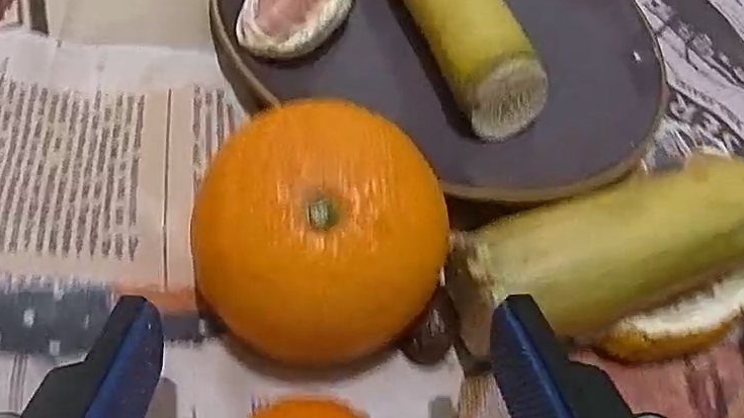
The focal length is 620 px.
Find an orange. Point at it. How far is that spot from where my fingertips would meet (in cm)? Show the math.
Where the fingertips would meet: pixel (328, 310), depth ≈ 13.1 cm
Orange: pixel (319, 214), depth ≈ 13.9 cm
Forward = object depth - fingertip depth = 13.9 - 13.1 = 0.8 cm
Right of the fingertips ≈ -0.2 cm
Down from the fingertips ≈ -2.0 cm
Straight-line distance = √(forward² + right² + down²) = √(0.8² + (-0.2)² + (-2.0)²) = 2.2 cm
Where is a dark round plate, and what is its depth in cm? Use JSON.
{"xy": [589, 31], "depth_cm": 26.6}
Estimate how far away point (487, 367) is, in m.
0.168
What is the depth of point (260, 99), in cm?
20.7
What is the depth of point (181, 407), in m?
0.146
